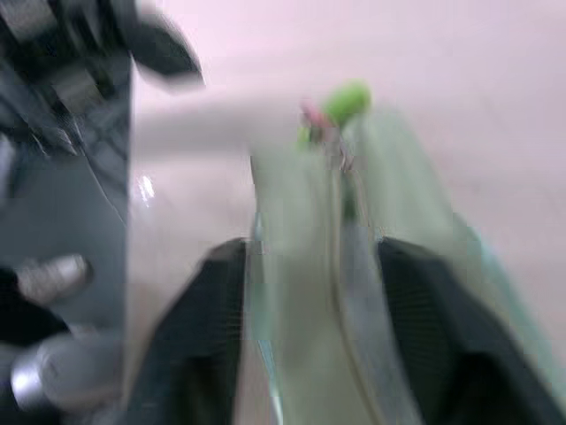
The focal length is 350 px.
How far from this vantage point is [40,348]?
1.290 ft

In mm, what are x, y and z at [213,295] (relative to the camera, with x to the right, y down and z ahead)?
(-13, 16, 69)

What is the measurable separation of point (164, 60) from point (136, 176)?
0.519 feet

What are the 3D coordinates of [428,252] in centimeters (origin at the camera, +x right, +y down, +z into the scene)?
(3.6, 1.0, 8.3)

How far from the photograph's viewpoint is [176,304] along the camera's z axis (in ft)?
0.235

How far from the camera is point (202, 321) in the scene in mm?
64

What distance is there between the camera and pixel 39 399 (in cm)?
35.2

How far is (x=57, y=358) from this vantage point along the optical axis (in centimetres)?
38.0

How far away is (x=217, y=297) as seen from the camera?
68 mm

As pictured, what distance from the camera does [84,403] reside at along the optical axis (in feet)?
1.247

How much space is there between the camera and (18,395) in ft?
1.138

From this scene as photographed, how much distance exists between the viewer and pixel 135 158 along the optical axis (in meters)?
0.342

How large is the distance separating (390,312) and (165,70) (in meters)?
0.183

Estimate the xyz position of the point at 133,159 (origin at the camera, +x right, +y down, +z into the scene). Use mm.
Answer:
(-141, -51, 342)
